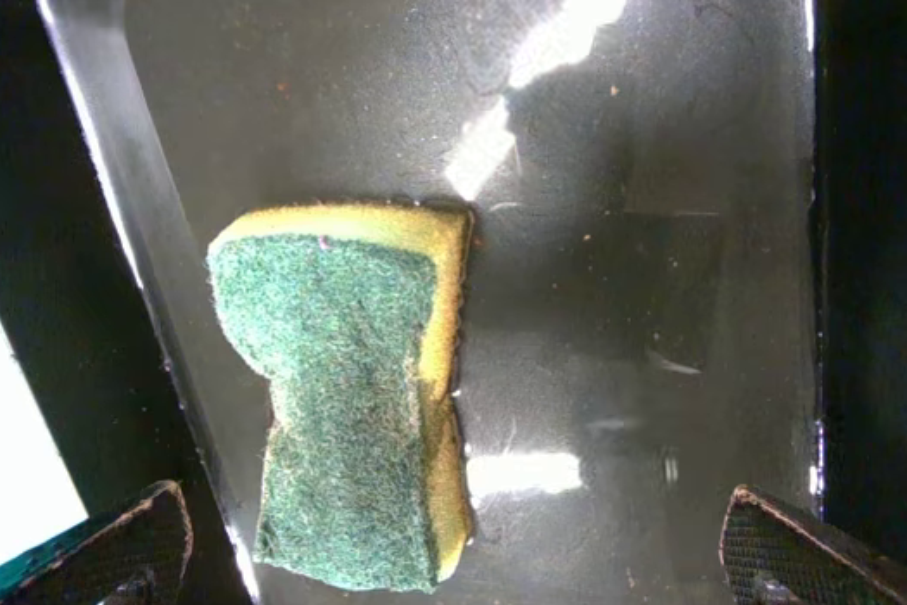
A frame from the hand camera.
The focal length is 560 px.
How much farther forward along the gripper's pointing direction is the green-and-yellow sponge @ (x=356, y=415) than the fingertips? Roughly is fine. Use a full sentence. Looking down the gripper's axis, the fingertips are behind the green-and-yellow sponge @ (x=356, y=415) by 3 cm.
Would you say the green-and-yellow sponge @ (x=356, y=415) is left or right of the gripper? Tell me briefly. The green-and-yellow sponge @ (x=356, y=415) is positioned to the gripper's left.
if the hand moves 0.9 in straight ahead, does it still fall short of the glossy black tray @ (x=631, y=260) yep
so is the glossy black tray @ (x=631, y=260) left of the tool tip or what nope
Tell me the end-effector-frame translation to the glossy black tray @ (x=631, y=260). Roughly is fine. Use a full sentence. Shift 4 cm to the right, 3 cm up and 5 cm forward.
